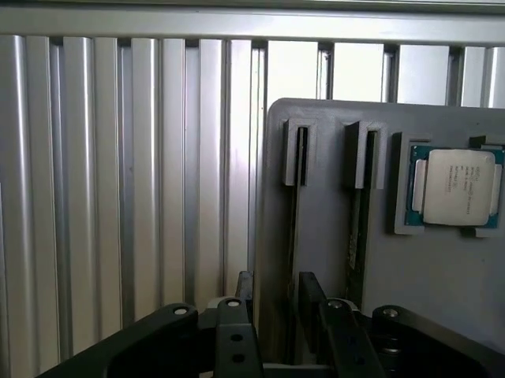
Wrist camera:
To pick up the square silver-lidded processor chip, how wide is it across? 3.8 centimeters
Camera-to-square silver-lidded processor chip range? 16.9 centimeters
